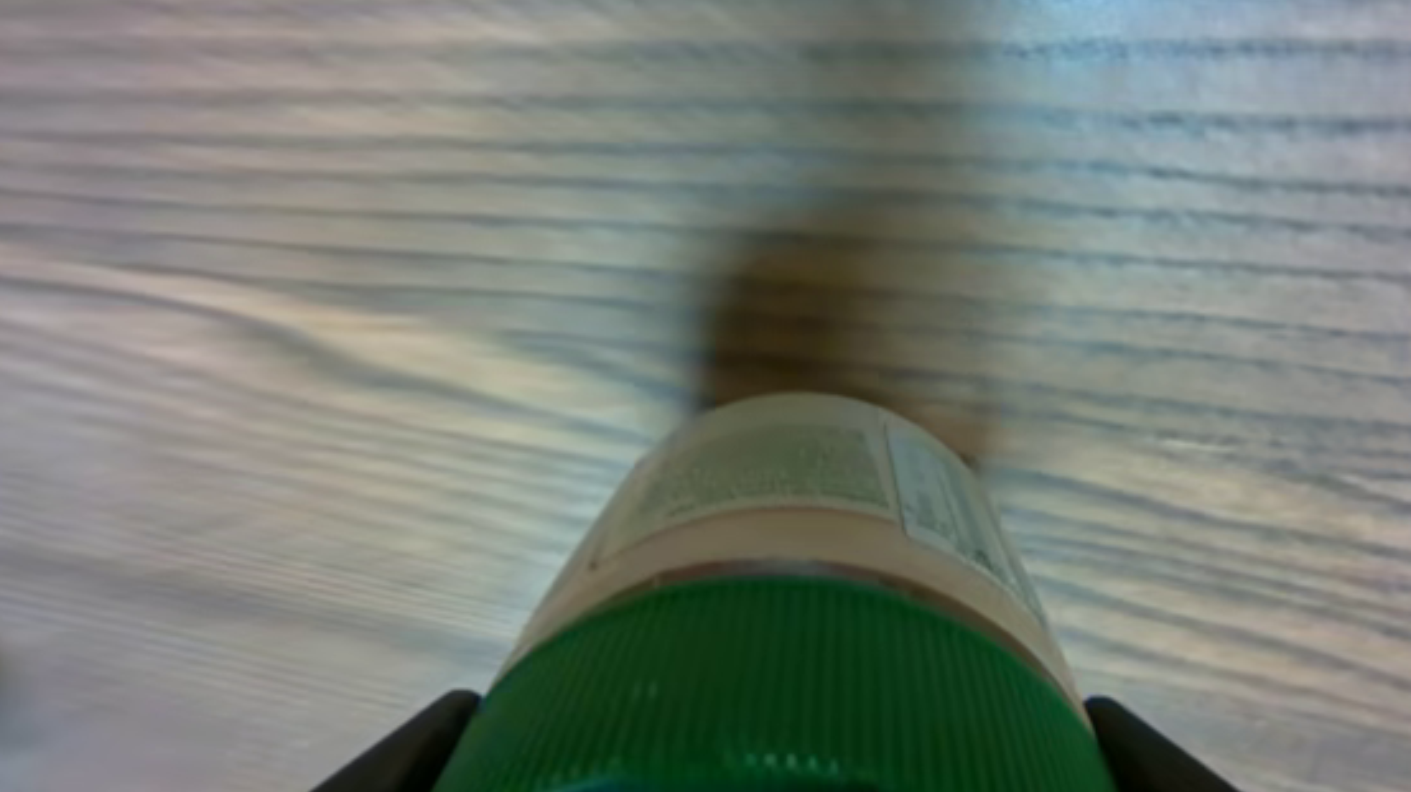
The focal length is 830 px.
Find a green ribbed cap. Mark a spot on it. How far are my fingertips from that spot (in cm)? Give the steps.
Where the fingertips would meet: at (788, 738), depth ≈ 9.5 cm
Green ribbed cap: at (783, 683), depth ≈ 6.4 cm
Ahead = object depth − fingertip depth = 6.4 − 9.5 = -3.1 cm
Right of the fingertips ≈ 0.0 cm
Down from the fingertips ≈ -1.6 cm
Straight-line distance = √(ahead² + right² + down²) = √((-3.1)² + 0.0² + (-1.6)²) = 3.5 cm
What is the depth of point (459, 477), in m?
0.171
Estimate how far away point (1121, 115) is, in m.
0.130
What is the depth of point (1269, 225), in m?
0.133
